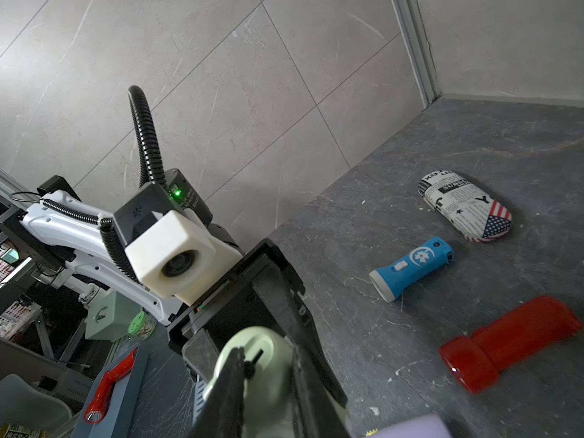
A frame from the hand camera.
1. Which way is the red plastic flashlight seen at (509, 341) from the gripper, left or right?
right
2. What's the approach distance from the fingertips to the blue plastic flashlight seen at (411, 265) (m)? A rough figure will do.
about 0.23 m
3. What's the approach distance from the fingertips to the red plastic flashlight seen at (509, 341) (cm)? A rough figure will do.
about 11 cm
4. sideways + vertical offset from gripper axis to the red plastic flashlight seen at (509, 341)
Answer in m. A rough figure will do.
right: 0.24 m and down: 0.13 m
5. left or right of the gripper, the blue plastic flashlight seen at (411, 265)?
right
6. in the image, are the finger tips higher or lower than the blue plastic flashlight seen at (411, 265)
lower
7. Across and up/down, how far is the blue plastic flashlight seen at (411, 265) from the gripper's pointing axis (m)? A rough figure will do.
right: 0.20 m and down: 0.13 m
